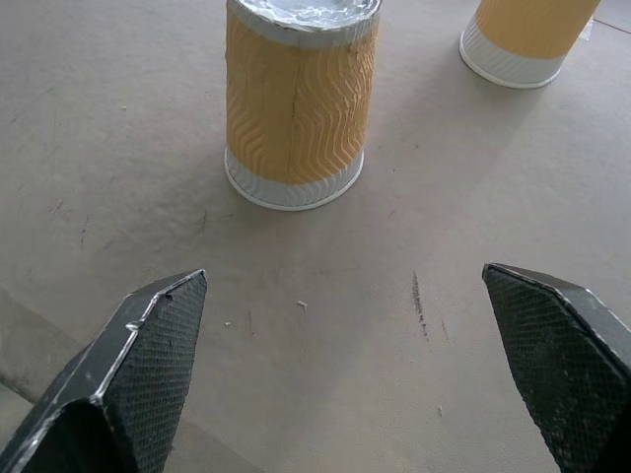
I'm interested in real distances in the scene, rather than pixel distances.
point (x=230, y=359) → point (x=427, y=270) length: 9.3 cm
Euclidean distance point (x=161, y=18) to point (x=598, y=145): 28.0 cm
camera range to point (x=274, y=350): 15.2 cm
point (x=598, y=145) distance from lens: 22.0 cm
